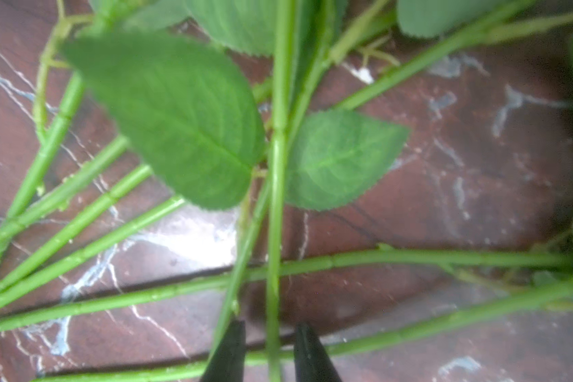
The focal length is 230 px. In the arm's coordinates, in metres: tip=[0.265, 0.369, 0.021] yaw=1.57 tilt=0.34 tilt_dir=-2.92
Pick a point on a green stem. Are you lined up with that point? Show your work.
Green stem: at (533, 298)
Going straight down, the gripper lands at: (270, 327)
Gap right in the image ≈ 0.094 m
Gap up in the image ≈ 0.020 m
Image right, in the arm's axes = (cos(yaw), sin(yaw)) = (cos(1.57), sin(1.57)) = (0.001, 1.000)
Image up, in the arm's axes = (-sin(yaw), cos(yaw)) = (-1.000, 0.001)
Move = gap right · image right + gap up · image up = 0.094 · (0.001, 1.000) + 0.020 · (-1.000, 0.001) = (-0.020, 0.094) m
Target = tip + move = (0.265, 0.369) + (-0.020, 0.094) = (0.245, 0.463) m
Distance to move = √((-0.020)² + 0.094²) = 0.096 m
Lined up (within 0.02 m)? 0.096 ≥ 0.02, so no
